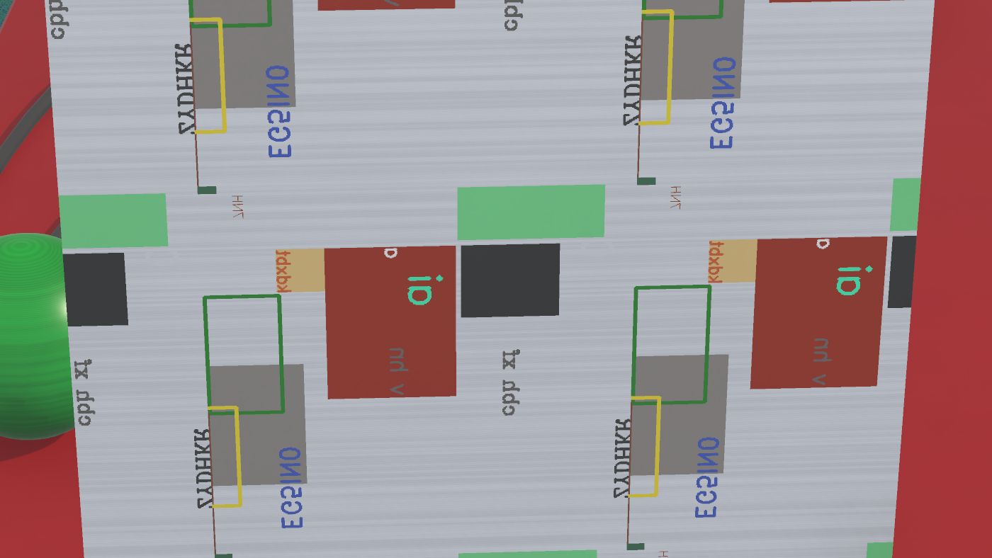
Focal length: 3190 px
Measure how far point (x=816, y=32) and point (x=98, y=265) are from each other.
(1) 8 centimeters (2) 4 centimeters (3) 18 centimeters (4) 2 centimeters
3
Camera distance of point (x=164, y=553)?
(1) 79 centimeters (2) 157 centimeters (3) 316 centimeters (4) 39 centimeters
1
Depth reading at point (x=36, y=281)?
(1) 368 centimeters (2) 52 centimeters (3) 100 centimeters (4) 192 centimeters
3
Camera-to-point (x=658, y=168) range?
(1) 74 centimeters (2) 118 centimeters (3) 189 centimeters
1
